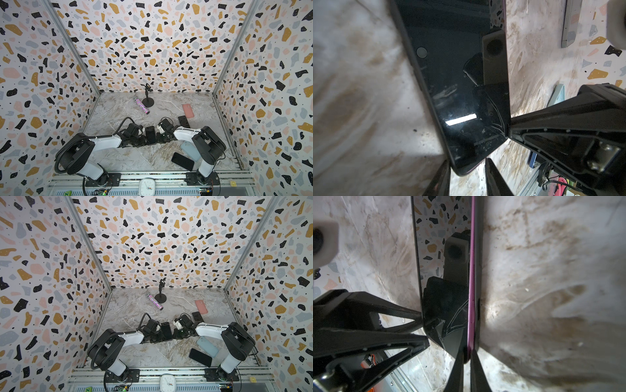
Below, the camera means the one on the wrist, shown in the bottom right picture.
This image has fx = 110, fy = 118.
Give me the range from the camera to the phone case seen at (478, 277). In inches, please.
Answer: Approximately 3.4 inches.
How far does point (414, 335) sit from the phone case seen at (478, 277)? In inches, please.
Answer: It comes to 3.2 inches.
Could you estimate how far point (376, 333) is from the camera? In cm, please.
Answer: It's about 9.3 centimeters away.
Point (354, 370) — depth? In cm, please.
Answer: Depth: 9.6 centimeters.
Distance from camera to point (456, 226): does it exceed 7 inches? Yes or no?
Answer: no
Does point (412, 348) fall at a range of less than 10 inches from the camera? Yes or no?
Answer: yes
